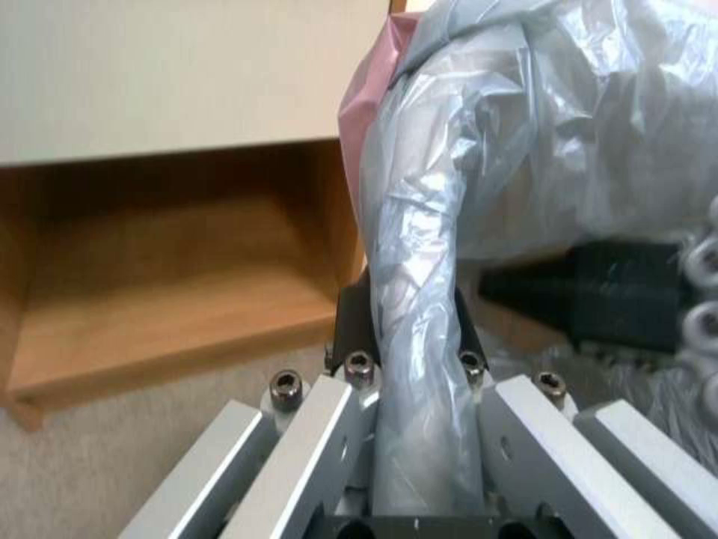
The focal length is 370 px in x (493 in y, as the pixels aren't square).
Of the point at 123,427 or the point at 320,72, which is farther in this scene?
the point at 123,427

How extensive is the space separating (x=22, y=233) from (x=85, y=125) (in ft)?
0.953

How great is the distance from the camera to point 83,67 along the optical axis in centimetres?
22.2

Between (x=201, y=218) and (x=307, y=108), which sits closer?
(x=307, y=108)

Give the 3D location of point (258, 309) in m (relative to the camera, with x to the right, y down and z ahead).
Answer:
(-0.129, 0.040, 0.469)

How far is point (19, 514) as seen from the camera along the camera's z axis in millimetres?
381

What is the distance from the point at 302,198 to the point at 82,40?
38.2 centimetres

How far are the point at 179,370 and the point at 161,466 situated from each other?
8.5 cm

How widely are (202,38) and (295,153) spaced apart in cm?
41.5

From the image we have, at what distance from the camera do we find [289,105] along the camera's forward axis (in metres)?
0.283

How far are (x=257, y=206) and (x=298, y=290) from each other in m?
0.138

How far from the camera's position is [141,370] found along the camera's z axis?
42.5 centimetres

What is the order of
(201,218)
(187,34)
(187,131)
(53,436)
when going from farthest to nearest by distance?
(201,218) > (53,436) > (187,131) > (187,34)

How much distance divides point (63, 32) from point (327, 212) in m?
0.349

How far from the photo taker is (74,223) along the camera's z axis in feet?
1.612

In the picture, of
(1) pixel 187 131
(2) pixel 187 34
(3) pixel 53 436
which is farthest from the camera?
(3) pixel 53 436

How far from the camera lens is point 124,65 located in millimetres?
229

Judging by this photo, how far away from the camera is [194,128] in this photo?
269mm

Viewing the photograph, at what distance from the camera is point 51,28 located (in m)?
0.207

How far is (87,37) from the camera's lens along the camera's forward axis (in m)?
0.214

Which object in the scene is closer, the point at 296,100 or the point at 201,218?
the point at 296,100

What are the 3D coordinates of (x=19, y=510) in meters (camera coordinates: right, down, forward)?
(-0.358, 0.192, 0.383)

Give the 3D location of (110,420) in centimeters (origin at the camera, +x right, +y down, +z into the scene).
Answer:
(-30.2, 13.9, 44.0)
